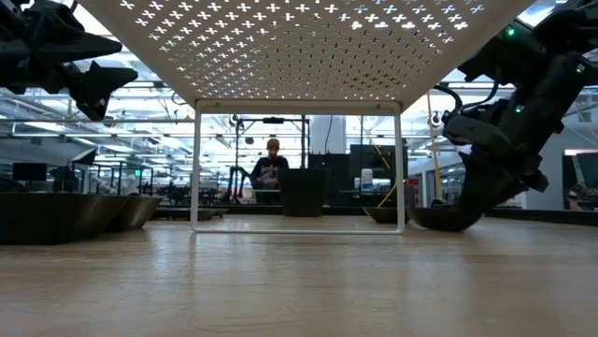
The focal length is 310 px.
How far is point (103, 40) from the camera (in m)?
0.34
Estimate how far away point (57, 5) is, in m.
0.37
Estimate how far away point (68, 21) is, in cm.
39.1
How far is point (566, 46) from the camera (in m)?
0.35
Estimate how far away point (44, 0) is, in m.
0.37
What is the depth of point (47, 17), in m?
0.33
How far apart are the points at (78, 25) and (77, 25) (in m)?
0.001
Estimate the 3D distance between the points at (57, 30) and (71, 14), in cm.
8.0
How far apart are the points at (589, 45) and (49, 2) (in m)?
0.62
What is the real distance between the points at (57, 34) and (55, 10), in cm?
6.6
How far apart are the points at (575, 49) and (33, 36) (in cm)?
58.3
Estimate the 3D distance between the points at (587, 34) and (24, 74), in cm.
62.8
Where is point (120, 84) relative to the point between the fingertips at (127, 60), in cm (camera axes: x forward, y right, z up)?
2.1, -2.1, -2.3
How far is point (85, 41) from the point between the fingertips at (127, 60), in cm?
4.4
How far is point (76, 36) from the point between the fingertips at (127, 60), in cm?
5.2
